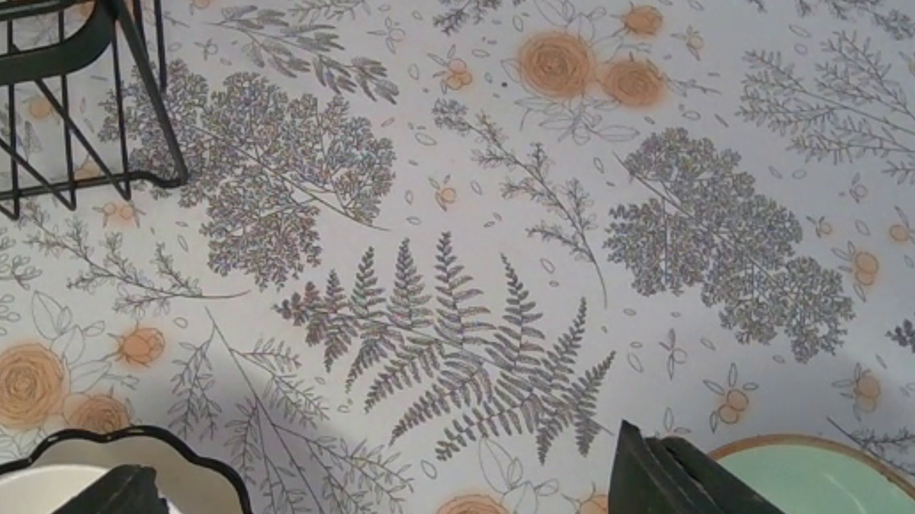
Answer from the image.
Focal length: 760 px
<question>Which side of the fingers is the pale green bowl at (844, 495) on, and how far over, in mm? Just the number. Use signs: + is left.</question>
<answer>-167</answer>
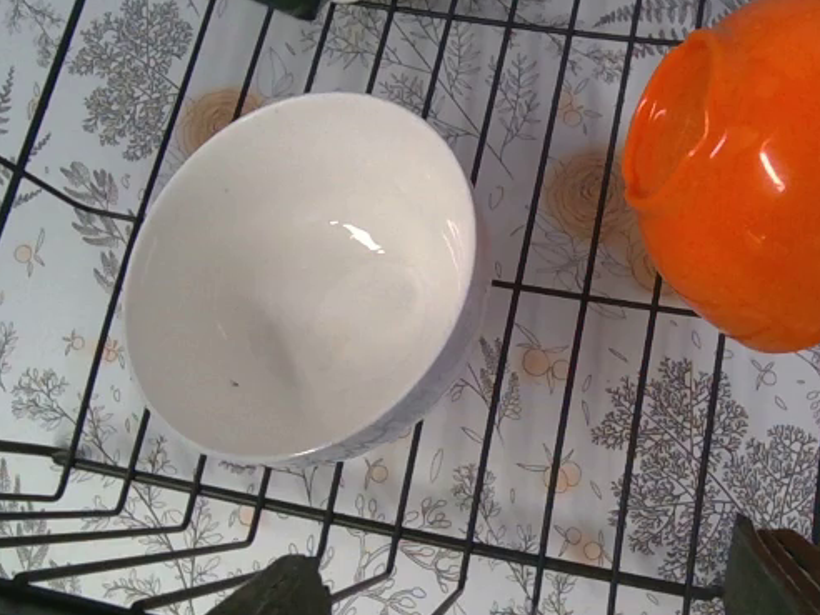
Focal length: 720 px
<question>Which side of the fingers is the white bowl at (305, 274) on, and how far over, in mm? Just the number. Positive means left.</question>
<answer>82</answer>
